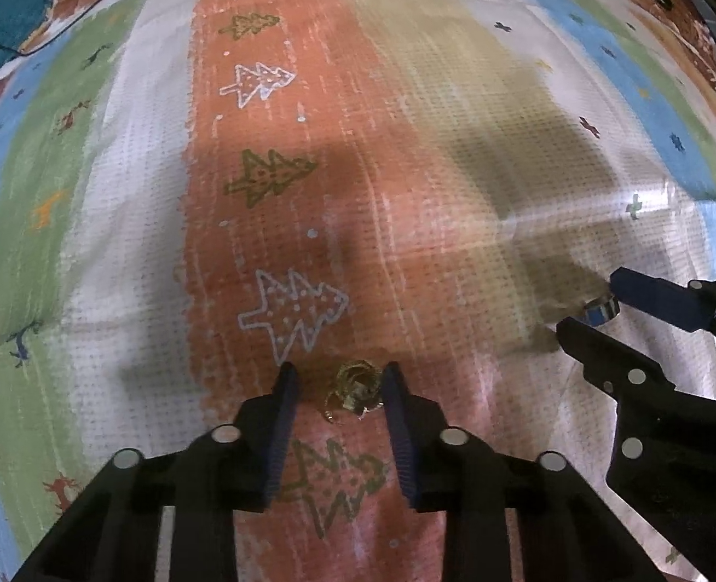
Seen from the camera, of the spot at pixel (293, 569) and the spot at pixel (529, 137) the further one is the spot at pixel (529, 137).
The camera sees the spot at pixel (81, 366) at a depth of 10.7 centimetres.
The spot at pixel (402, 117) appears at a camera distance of 15.0 centimetres.
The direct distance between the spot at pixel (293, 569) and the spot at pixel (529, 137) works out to 22.6 centimetres.
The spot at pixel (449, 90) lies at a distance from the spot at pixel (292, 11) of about 13.0 centimetres.
